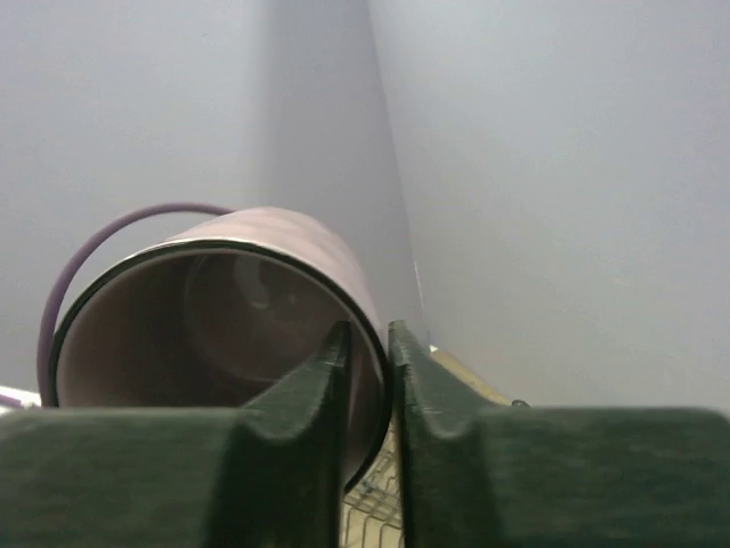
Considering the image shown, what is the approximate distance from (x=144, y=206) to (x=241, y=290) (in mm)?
627

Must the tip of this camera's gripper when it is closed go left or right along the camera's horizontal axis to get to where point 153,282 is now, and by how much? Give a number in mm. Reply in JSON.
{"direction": "left", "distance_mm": 73}

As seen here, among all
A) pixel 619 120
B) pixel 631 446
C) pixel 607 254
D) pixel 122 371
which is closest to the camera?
pixel 631 446

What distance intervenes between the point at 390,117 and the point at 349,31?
0.543 feet

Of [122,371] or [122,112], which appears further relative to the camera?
[122,112]

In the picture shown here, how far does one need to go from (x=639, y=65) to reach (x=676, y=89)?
0.149 ft

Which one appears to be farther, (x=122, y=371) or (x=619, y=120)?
(x=619, y=120)

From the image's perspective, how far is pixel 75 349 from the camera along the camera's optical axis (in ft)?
0.413

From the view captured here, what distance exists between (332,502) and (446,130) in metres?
0.698

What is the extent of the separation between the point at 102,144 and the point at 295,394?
2.433 feet

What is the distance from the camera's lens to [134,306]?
0.477 feet

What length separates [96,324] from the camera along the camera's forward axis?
130mm

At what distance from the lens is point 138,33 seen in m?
0.652

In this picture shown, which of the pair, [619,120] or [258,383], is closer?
[258,383]

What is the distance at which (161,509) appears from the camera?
0.100 ft

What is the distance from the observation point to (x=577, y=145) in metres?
0.505

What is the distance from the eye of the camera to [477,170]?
0.683 meters

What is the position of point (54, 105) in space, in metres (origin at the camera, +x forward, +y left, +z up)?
(0.632, 0.456, 0.249)

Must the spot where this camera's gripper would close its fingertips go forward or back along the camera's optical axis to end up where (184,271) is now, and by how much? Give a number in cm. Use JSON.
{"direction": "forward", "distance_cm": 2.0}

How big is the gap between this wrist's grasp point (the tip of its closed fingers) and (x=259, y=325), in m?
0.067

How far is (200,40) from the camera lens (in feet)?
2.262

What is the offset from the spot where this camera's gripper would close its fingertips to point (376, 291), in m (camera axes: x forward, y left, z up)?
(0.805, -0.010, -0.009)

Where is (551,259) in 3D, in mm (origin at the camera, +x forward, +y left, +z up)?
(597, -239, 27)

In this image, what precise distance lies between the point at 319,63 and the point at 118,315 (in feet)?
2.447

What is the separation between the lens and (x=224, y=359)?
0.189 metres

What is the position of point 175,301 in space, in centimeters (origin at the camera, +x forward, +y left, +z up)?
(17.0, 7.5, -0.8)

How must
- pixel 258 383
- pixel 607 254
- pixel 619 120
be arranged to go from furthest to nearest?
pixel 607 254 → pixel 619 120 → pixel 258 383
